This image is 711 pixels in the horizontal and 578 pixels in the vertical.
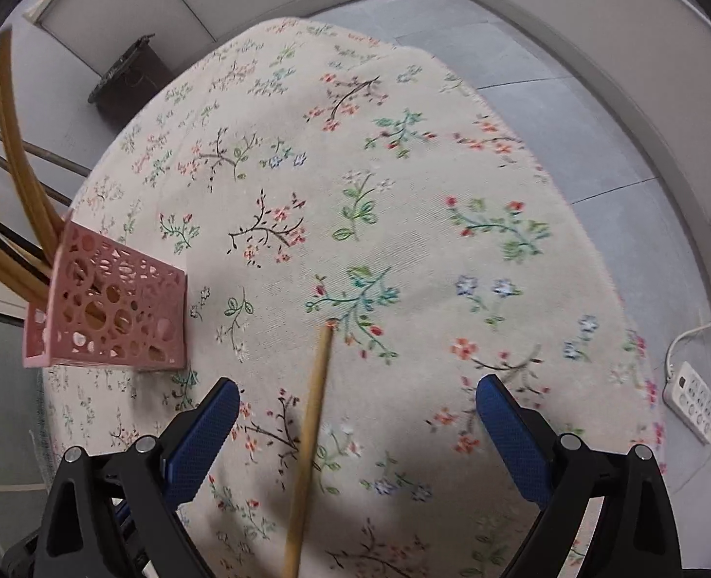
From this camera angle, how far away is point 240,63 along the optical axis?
0.766ft

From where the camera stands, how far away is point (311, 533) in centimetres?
12.4

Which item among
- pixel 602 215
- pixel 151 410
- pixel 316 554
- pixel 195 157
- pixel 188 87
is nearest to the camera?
pixel 316 554

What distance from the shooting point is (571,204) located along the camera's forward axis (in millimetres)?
376

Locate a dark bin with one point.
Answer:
(130, 79)

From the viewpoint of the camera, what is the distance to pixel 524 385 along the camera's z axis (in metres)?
0.117

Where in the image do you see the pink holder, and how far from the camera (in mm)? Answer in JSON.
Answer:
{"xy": [116, 312], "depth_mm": 124}

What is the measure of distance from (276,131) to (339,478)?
221 mm

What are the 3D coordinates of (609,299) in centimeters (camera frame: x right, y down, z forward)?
(12.5, 0.4, 10.8)

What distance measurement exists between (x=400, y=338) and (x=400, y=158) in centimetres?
10.2

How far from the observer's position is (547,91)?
431 millimetres

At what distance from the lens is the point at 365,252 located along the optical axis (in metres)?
0.154

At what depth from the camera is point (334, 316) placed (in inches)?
5.90

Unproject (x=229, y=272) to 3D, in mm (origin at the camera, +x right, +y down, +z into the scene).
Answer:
(-78, -10, 175)

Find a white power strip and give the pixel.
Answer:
(695, 405)

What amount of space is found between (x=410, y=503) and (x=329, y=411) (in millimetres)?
63

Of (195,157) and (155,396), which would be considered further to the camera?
(195,157)

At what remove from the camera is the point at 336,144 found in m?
0.176

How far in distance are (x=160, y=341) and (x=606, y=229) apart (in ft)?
1.885

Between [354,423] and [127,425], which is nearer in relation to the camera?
[354,423]
